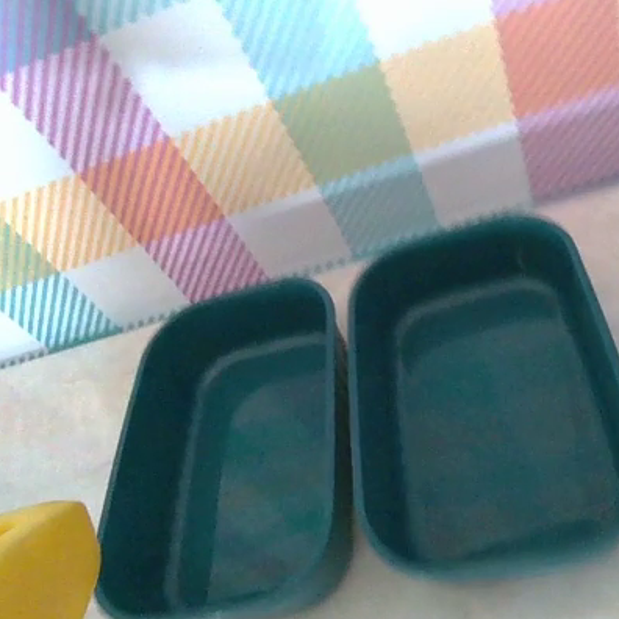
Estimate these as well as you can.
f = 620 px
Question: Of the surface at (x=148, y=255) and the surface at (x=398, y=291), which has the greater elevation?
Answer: surface at (x=148, y=255)

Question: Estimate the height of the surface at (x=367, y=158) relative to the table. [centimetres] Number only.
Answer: 9.1

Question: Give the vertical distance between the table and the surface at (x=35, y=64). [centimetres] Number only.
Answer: 25.1

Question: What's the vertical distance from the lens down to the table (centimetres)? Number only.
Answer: 38.7

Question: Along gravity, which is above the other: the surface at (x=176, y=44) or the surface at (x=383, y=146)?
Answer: surface at (x=176, y=44)

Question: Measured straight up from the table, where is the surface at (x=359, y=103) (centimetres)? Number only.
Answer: 14.0

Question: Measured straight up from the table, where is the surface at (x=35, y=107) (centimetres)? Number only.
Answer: 22.4

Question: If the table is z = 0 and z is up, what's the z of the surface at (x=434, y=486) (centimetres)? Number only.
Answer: 0.0

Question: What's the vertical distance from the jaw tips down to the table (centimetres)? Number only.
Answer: 29.7

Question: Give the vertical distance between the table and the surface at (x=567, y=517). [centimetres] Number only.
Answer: 0.0

